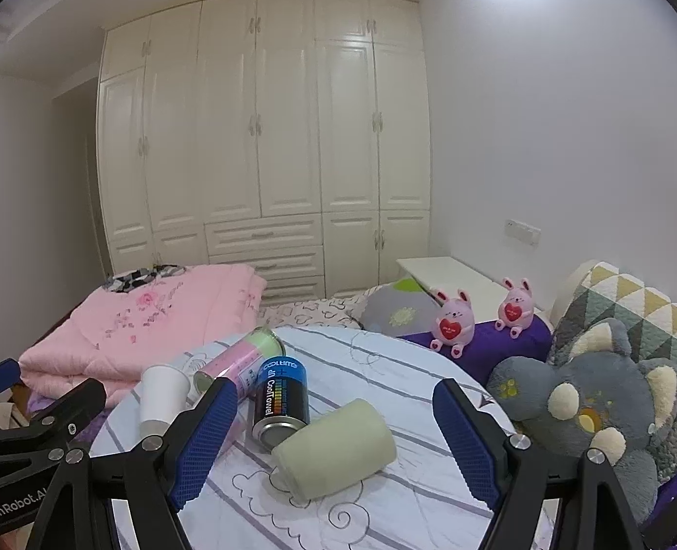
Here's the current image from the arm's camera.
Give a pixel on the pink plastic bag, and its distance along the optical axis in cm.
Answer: pink plastic bag not visible
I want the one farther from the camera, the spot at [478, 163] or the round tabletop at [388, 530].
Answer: spot at [478, 163]
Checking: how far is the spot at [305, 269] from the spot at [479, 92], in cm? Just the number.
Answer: 159
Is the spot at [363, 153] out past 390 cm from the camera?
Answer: no
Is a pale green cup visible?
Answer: yes
